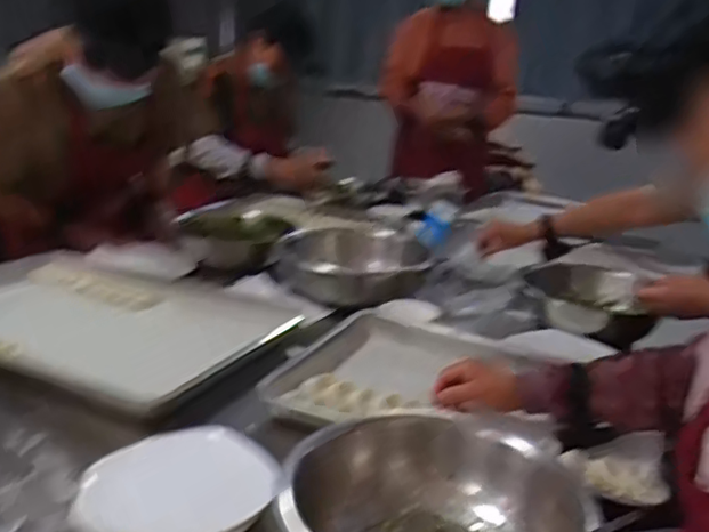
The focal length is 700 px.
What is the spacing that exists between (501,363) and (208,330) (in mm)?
529

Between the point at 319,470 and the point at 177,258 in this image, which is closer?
the point at 319,470

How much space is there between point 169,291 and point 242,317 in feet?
0.53

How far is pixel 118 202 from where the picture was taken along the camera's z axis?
1482mm

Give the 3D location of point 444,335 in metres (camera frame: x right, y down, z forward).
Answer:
(0.145, 0.111, 1.129)

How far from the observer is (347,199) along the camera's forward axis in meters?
2.06

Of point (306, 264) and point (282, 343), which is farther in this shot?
point (306, 264)

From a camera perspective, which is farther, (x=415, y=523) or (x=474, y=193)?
(x=474, y=193)

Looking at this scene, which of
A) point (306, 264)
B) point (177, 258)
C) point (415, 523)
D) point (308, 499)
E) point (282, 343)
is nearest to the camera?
point (308, 499)

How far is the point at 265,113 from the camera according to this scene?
2417 millimetres

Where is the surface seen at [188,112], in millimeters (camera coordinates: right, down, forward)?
(-521, -483, 2207)

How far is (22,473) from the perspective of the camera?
0.77 metres

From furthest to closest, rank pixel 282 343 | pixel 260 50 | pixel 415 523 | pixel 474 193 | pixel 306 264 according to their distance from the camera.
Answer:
pixel 474 193
pixel 260 50
pixel 306 264
pixel 282 343
pixel 415 523

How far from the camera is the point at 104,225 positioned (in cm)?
149.7

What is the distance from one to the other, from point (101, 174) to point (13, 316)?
33.8 centimetres

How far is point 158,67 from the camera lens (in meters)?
1.35

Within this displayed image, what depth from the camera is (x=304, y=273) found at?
1369 millimetres

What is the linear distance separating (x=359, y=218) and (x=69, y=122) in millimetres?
883

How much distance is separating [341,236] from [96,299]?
52.7 cm

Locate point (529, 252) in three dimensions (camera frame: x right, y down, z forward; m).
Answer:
(0.409, -0.031, 1.643)

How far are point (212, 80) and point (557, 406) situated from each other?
1.66m

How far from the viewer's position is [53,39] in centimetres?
127.8

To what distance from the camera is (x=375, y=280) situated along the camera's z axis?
133.4 centimetres
